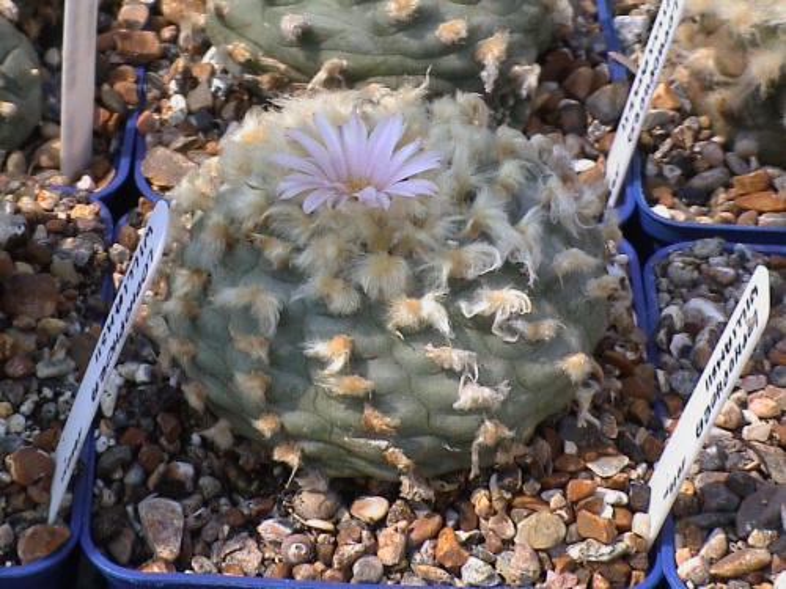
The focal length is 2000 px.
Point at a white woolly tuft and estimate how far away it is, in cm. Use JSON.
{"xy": [461, 264], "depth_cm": 30.4}
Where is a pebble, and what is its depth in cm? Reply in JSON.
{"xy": [162, 526], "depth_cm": 32.4}
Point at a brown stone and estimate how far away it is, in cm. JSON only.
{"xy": [741, 563], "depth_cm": 32.4}
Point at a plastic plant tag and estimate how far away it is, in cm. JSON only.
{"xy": [109, 352], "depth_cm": 30.1}
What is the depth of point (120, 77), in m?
0.41
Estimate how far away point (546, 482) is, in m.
0.34
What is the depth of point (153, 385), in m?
0.34
